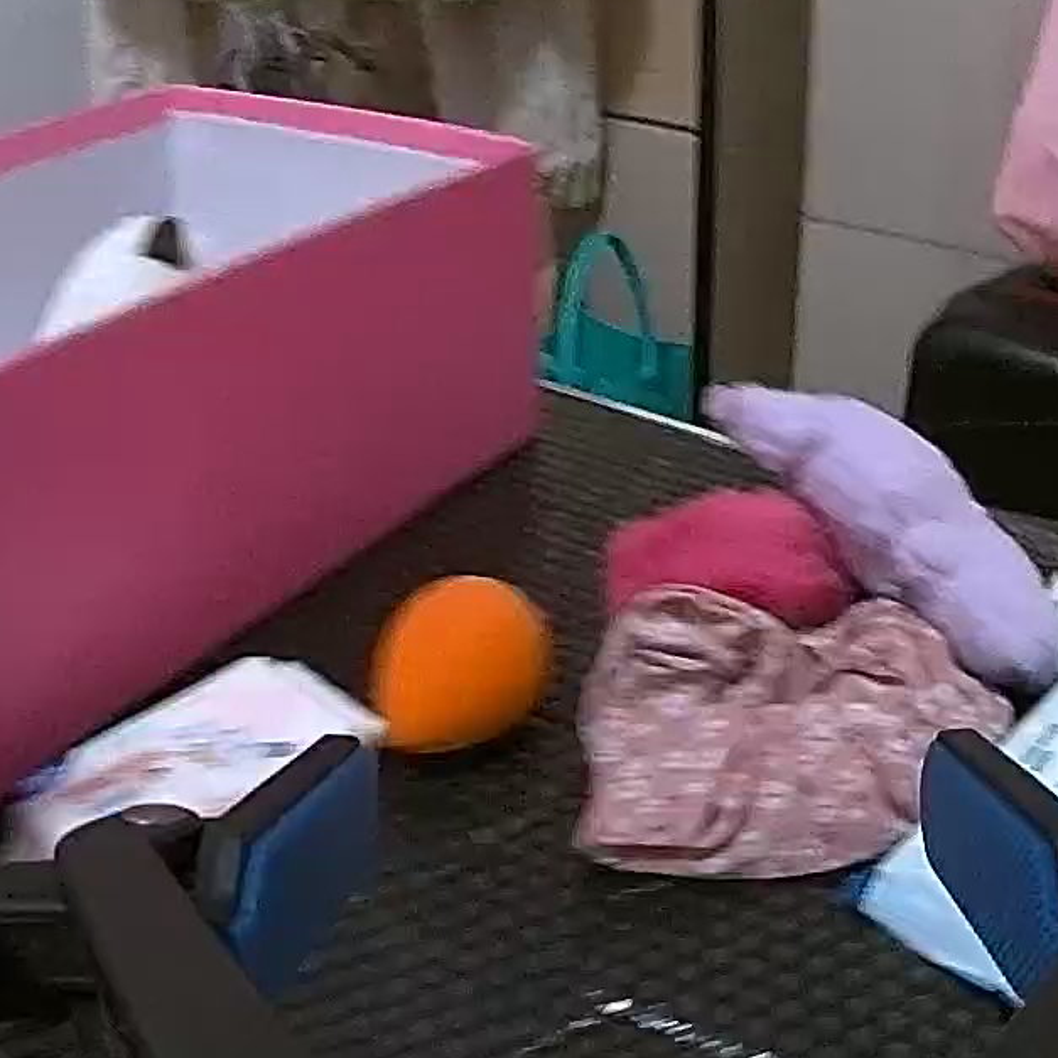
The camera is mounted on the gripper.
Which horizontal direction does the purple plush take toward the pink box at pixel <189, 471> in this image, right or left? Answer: left
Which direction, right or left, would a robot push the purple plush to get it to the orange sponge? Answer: left
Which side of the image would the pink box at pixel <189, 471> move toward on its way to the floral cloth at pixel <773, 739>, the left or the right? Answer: right
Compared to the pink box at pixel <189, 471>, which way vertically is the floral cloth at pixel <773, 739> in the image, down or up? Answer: down
